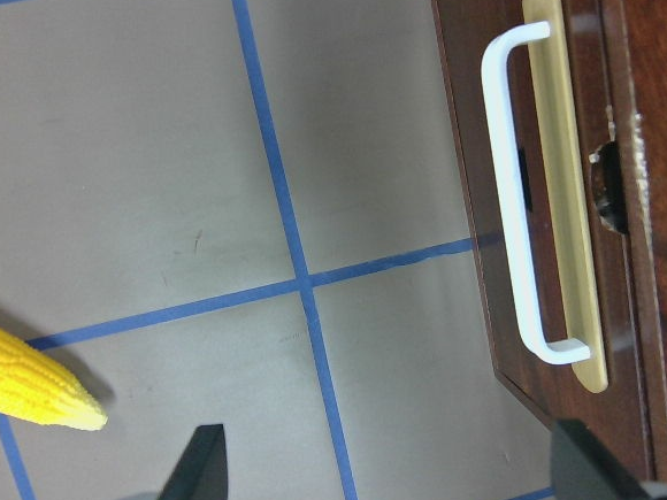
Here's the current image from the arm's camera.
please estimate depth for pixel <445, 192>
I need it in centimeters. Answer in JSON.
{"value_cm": 41.8}

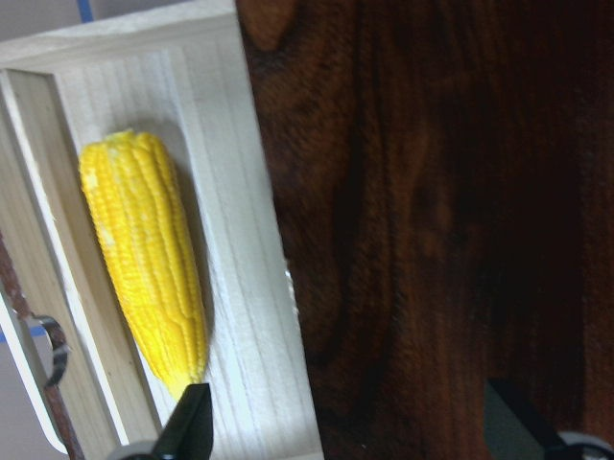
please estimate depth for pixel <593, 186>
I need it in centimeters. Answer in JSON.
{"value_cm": 21.5}

